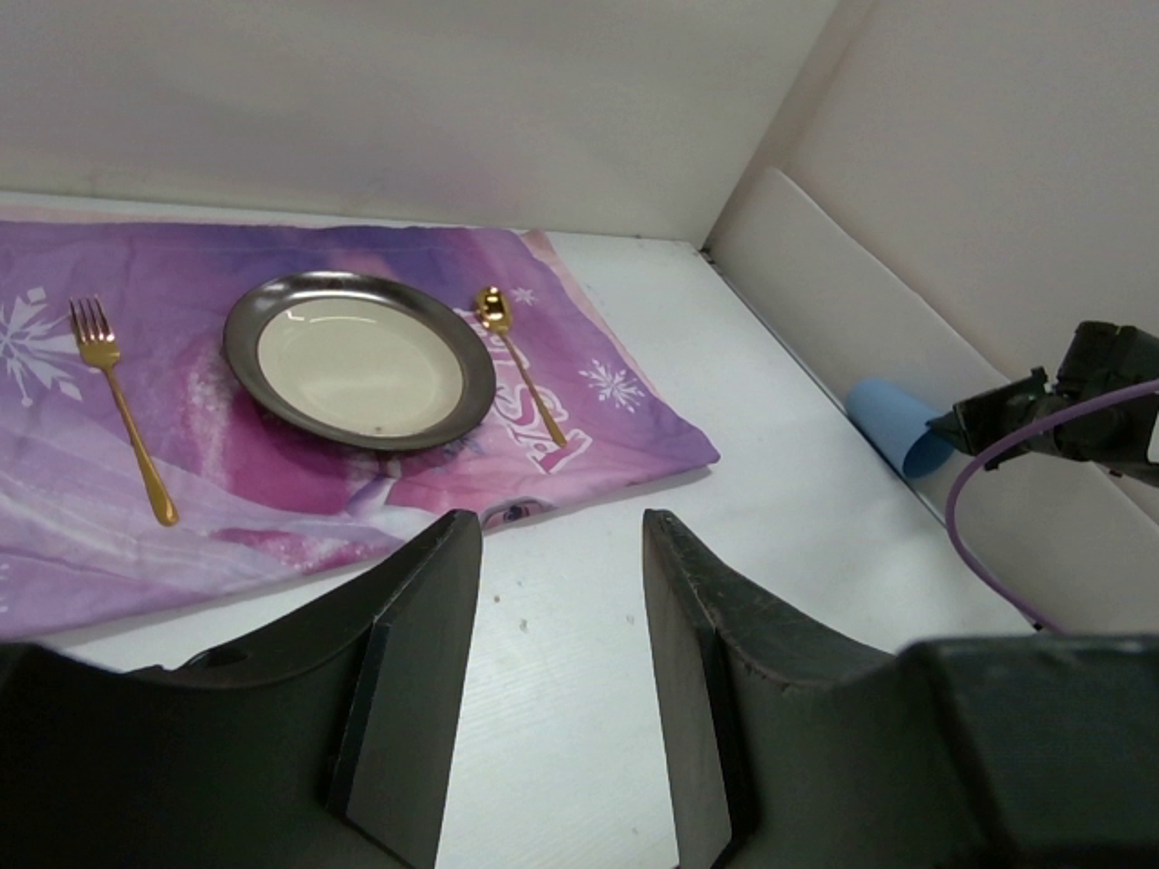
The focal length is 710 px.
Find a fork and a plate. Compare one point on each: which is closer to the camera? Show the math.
Fork: pixel (98, 348), depth ≈ 51.7 cm
Plate: pixel (359, 361), depth ≈ 61.1 cm
Compare the depths: 51.7 < 61.1
Answer: fork
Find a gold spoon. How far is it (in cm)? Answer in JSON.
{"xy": [493, 308], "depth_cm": 74.0}
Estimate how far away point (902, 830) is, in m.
0.038
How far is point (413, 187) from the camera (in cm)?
79.1
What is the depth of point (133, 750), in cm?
4.2
